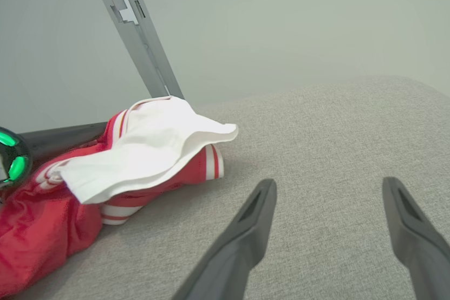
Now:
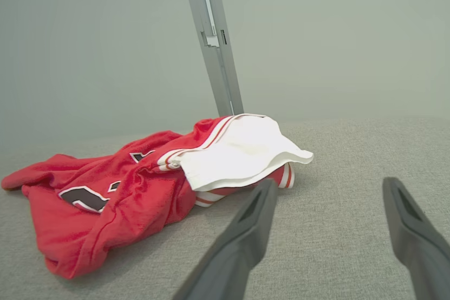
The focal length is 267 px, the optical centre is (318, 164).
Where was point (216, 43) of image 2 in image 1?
[133, 18]
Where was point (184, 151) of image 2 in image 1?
[73, 159]
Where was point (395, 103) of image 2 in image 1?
[349, 65]
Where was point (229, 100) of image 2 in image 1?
[163, 84]
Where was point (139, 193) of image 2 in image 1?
[23, 224]
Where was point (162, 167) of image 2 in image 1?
[43, 184]
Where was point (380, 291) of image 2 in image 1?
[335, 296]
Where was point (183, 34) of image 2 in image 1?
[91, 11]
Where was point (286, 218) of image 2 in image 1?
[221, 222]
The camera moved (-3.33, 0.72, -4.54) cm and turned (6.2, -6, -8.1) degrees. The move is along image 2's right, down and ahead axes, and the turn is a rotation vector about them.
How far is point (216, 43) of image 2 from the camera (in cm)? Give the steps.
Same point in image 1: (133, 18)
Lens distortion: too large to triangulate
Depth by eye ≈ 69.7 cm
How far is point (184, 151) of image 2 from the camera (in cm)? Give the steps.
Same point in image 1: (73, 159)
Lens distortion: too large to triangulate
Depth by eye ≈ 26.2 cm
